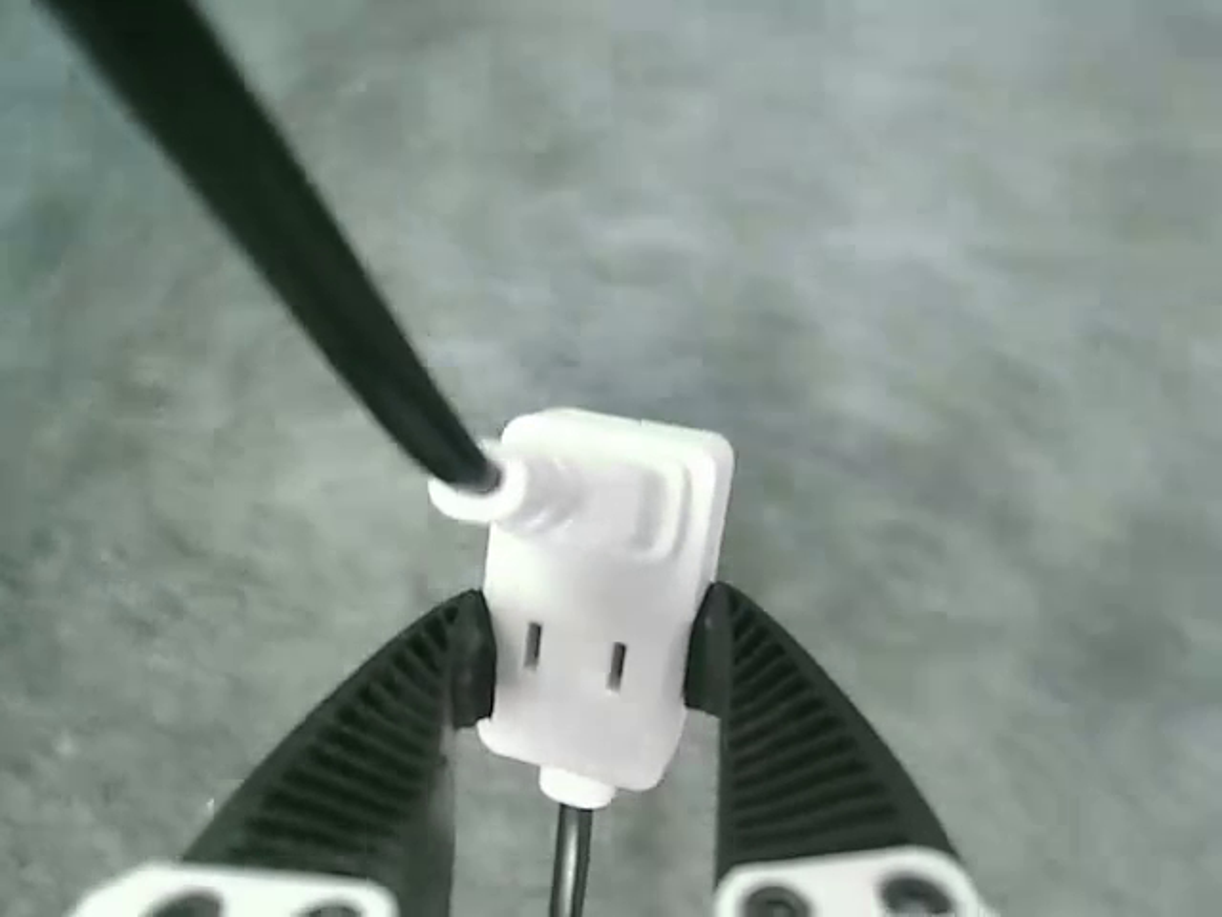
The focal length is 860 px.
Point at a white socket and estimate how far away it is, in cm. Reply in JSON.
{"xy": [602, 554], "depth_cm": 12.0}
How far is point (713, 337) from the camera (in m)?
0.14
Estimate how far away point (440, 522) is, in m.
0.15
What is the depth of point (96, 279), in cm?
13.5
